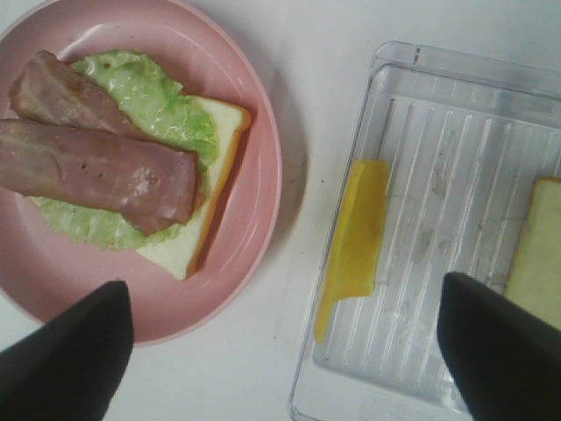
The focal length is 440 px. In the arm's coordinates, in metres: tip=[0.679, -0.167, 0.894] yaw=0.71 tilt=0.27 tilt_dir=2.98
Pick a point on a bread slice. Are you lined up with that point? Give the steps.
Bread slice: at (535, 282)
Spot straight below the gripper: (319, 207)
Offset right in the picture ≈ 0.119 m
Offset up in the picture ≈ -0.033 m
Picture right, in the arm's axes = (cos(yaw), sin(yaw)) = (cos(0.71), sin(0.71)) = (0.758, 0.652)
Picture up, in the arm's axes = (-sin(yaw), cos(yaw)) = (-0.652, 0.758)
Move = offset right × picture right + offset up × picture up = 0.119 × (0.758, 0.652) + (-0.033) × (-0.652, 0.758) = (0.112, 0.053) m
New position = tip + move = (0.679, -0.167) + (0.112, 0.053) = (0.791, -0.114) m
Length of the move = √(0.112² + 0.053²) = 0.124 m
Lined up (within 0.02 m)? 0.124 ≥ 0.02, so no
